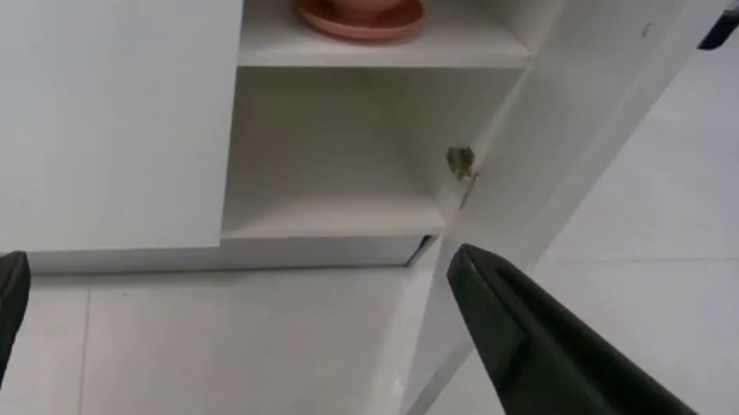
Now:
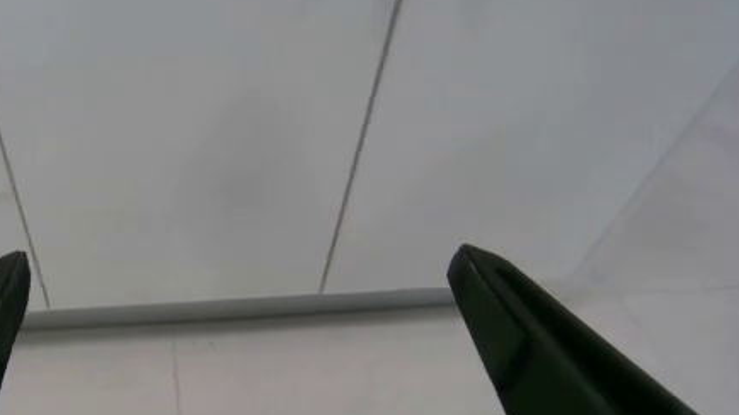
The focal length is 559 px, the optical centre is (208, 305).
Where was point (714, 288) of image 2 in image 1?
[614, 267]
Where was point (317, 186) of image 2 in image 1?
[203, 140]
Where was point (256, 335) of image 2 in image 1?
[167, 291]
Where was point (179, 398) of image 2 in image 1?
[86, 343]
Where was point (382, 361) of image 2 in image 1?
[284, 318]
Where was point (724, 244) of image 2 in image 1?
[632, 228]
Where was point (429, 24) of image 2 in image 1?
out of view
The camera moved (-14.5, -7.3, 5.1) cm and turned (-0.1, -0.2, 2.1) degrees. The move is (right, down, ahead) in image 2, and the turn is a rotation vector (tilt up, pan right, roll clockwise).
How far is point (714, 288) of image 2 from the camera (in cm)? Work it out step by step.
In image 1: (614, 267)
Lens distortion: small
With the camera's turn undone = (614, 267) rotated by (0.1, 0.2, -2.1) degrees = (615, 251)
Parallax in x = 615 - 714 = -99 px
Pixels from centre = 615 - 208 = 407 px
Depth = (focal length * move right - pixels from centre * move ahead) / parallax = (559 * (-14.5) - 407 * 5.1) / (-99) = (-8105.5 - 2075.7) / (-99) = -10181.2 / (-99) = 102.8 cm
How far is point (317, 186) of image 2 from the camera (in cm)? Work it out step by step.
In image 1: (203, 140)
Lens distortion: small
With the camera's turn undone = (203, 140) rotated by (0.1, 0.2, -2.1) degrees = (199, 139)
Parallax in x = 199 - 317 = -118 px
Pixels from centre = 199 - 208 = -9 px
Depth = (focal length * move right - pixels from centre * move ahead) / parallax = (559 * (-14.5) - (-9) * 5.1) / (-118) = (-8105.5 - (-45.9)) / (-118) = -8059.6 / (-118) = 68.3 cm
